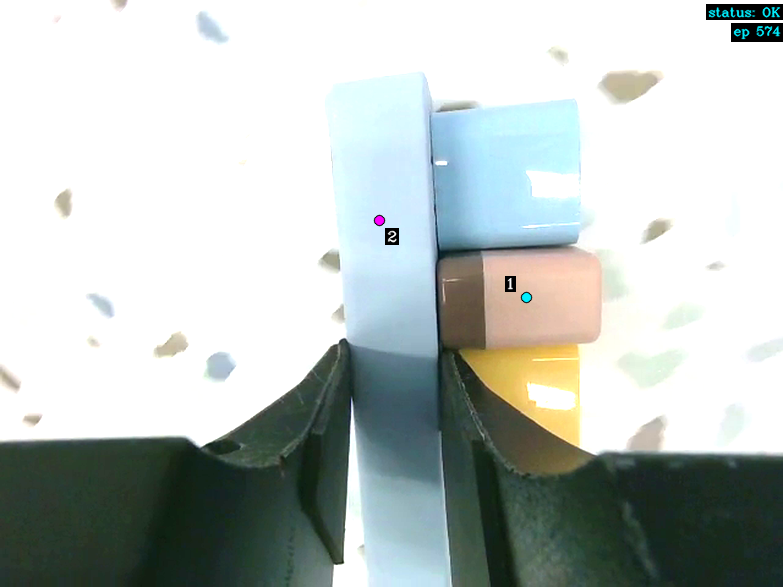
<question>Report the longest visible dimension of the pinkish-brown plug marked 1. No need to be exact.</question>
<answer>Around 44 millimeters long.</answer>
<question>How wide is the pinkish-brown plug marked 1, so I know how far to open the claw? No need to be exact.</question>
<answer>27 millimeters, roughly.</answer>
